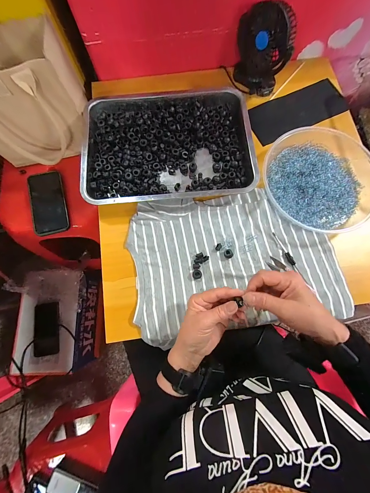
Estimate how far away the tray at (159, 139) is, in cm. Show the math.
Edges: (81, 153), (252, 139)
Actual size ≈ 36.2 cm
Apparent size = sqrt((252 - 81)^2 + (153 - 139)^2) = 172 px
Focal length ≈ 220 px
Distance = focal length * actual size / apparent size = 220 * 36.2 / 172 = 46.3 cm
